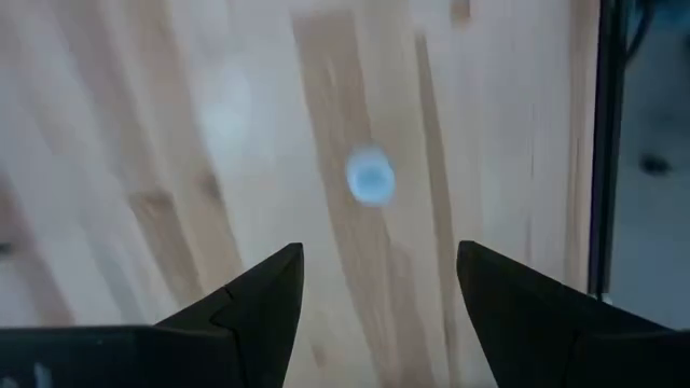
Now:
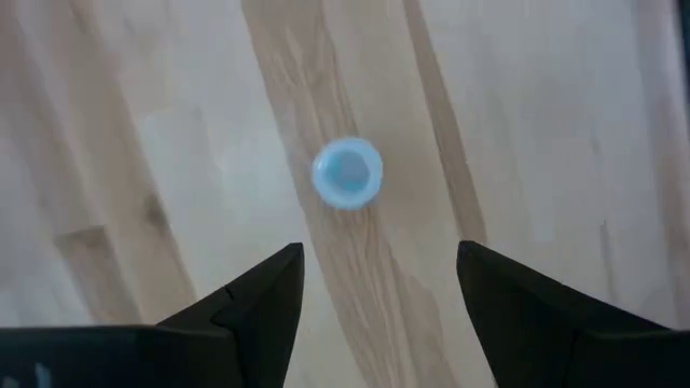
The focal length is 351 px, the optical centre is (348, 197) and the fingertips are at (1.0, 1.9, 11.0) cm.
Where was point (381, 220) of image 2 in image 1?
[380, 203]
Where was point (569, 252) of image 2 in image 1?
[506, 233]
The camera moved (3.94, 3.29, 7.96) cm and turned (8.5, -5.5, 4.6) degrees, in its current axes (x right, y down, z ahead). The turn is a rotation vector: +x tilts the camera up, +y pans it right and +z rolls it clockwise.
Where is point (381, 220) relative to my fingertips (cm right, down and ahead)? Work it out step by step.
In image 1: (380, 203)
Lens distortion: small
With the camera's turn undone = (380, 203) rotated by (-8.5, 5.5, -4.6) degrees = (418, 252)
Shift in x = 418 - 381 = 37 px
Pixels from centre = 418 - 348 = 70 px
Depth = (focal length * move right - pixels from centre * move ahead) / shift = (351 * 3.94 - 70 * 7.96) / 37 = (1382.94 - 557.2) / 37 = 825.74 / 37 = 22.3 cm
Right of the camera = (x - centre x) * depth / focal length = (381 - 348) * 22.3 / 351 = 2.1 cm
Down from the camera = (y - centre y) * depth / focal length = (220 - 197) * 22.3 / 351 = 1.5 cm
From the fingertips = (right, down, depth) - fingertips = (2.1, 1.5, 22.3) - (1.0, 1.9, 11.0) = (1.1, -0.4, 11.3) cm
Is that point where the fingertips would close? no
